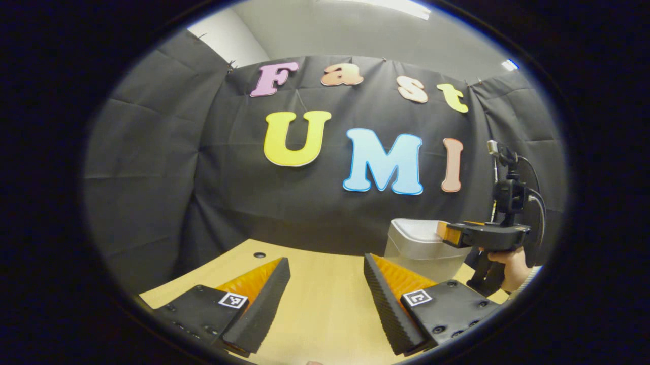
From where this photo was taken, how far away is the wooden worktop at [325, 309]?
It's roughly 14.2 inches from the lens.
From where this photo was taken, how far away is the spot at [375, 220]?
It's roughly 29.8 inches from the lens.
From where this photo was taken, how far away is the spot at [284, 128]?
It's roughly 32.0 inches from the lens.
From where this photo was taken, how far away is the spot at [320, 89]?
It's roughly 32.1 inches from the lens.
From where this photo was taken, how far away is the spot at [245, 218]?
It's roughly 32.6 inches from the lens.
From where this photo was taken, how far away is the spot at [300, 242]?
It's roughly 31.6 inches from the lens.
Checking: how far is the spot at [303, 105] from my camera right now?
Roughly 32.2 inches from the viewpoint.
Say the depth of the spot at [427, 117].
About 29.3 inches from the camera.
